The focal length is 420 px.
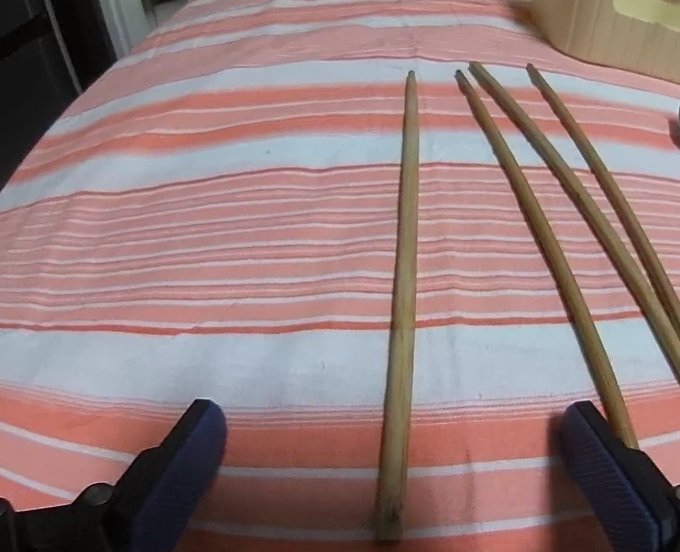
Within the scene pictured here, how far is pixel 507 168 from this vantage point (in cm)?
17.2

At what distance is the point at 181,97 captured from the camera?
0.801 feet

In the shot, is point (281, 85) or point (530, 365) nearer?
point (530, 365)

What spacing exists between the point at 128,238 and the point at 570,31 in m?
0.322

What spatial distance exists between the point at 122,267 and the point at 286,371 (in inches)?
3.54

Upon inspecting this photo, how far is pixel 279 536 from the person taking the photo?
0.096m

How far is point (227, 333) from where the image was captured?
0.137 meters

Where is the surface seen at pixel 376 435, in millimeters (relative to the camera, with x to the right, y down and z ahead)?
(10, 44, 111)

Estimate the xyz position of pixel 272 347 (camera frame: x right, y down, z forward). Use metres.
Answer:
(-0.022, 0.022, 0.132)

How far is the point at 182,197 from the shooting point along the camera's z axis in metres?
0.185

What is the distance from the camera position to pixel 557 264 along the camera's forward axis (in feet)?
0.451

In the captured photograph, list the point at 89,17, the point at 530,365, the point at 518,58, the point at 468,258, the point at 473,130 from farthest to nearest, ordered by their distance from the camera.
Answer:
the point at 89,17 > the point at 518,58 > the point at 473,130 > the point at 468,258 > the point at 530,365

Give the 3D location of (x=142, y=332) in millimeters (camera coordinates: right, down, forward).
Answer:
(-72, 20, 140)

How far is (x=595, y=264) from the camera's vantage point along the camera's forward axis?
0.138 metres

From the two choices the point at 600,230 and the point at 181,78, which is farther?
the point at 181,78

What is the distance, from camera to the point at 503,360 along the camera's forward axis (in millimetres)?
120

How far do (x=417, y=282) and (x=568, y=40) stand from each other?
0.260 m

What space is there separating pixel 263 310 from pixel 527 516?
0.340ft

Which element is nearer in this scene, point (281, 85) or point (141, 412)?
point (141, 412)

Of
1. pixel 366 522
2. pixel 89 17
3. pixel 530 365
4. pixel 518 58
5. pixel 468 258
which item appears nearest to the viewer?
pixel 366 522

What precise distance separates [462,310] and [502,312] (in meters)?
0.013

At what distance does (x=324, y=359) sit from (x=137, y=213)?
0.119 m

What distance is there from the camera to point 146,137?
221 millimetres
